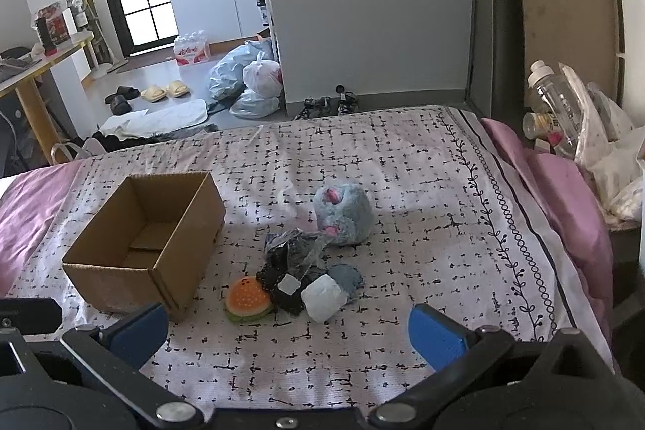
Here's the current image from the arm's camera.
Suppose the robot's fingers can barely span the white soft block at (325, 297). Would they span the blue-grey fuzzy plush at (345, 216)?
=> No.
If pixel rows were numbered from the bottom of the photo upward, which of the blue-grey fuzzy plush or the white soft block at (325, 297) would sit on a higher-numbered row?
=> The blue-grey fuzzy plush.
If someone accidentally deleted half the image and the box at (146, 247) survived, which half went, right or left?
=> Right.
